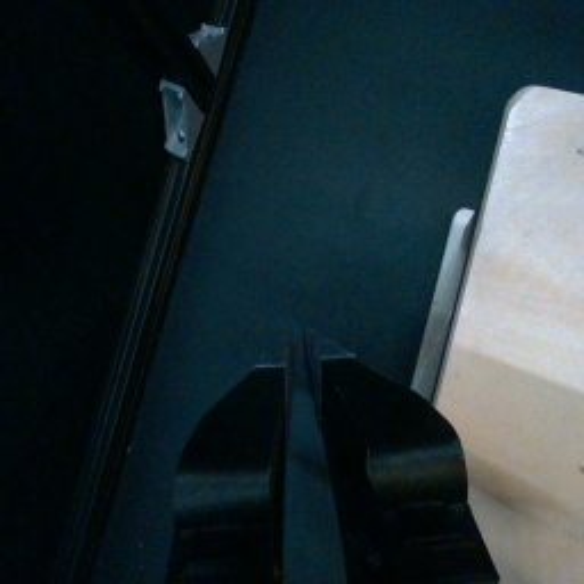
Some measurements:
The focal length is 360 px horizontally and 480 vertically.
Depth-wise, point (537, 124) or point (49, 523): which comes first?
Comparing how far point (537, 124) and point (49, 523) are from the camera, the nearer is point (537, 124).
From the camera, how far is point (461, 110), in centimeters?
Looking through the camera, point (461, 110) is about 27 cm away.
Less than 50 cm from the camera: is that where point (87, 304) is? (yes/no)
Yes.
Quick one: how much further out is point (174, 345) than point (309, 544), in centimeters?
The range offset of point (174, 345) beyond point (309, 544) is 5 cm.
